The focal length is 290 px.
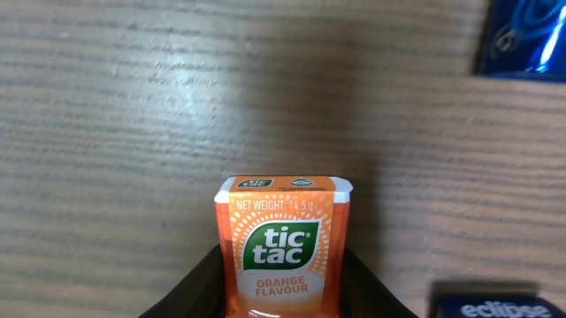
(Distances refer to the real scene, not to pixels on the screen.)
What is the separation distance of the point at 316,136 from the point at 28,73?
0.09 metres

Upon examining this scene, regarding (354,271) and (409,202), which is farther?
(409,202)

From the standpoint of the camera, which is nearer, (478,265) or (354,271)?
(354,271)

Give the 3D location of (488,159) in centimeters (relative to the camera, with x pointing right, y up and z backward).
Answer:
(7.0, 0.0, -9.4)

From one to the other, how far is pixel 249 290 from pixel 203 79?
0.207 feet

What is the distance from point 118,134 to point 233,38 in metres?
0.05

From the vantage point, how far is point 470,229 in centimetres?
10.0

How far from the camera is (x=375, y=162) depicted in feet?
0.31

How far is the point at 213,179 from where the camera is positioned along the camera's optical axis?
0.09 m

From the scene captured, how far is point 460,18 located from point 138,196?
11.4cm

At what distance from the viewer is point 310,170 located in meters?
0.09

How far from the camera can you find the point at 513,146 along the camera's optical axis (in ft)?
0.30

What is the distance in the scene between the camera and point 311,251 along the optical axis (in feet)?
0.26

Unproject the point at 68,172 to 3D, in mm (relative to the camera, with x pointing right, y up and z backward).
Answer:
(-67, -4, -91)

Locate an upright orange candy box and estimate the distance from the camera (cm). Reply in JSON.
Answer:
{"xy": [283, 252], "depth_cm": 8.0}

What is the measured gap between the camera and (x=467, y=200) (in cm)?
9.7

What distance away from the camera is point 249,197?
0.08m
